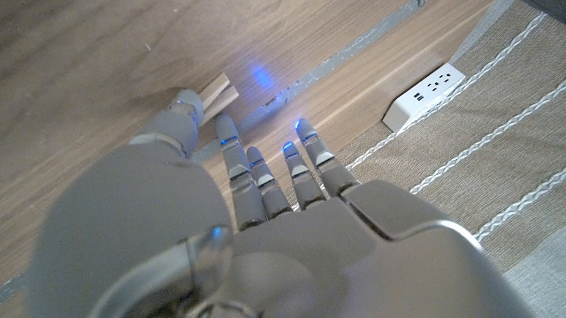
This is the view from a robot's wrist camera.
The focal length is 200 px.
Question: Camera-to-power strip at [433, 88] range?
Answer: 41.2 cm

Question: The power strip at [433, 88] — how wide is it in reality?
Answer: 5.2 cm

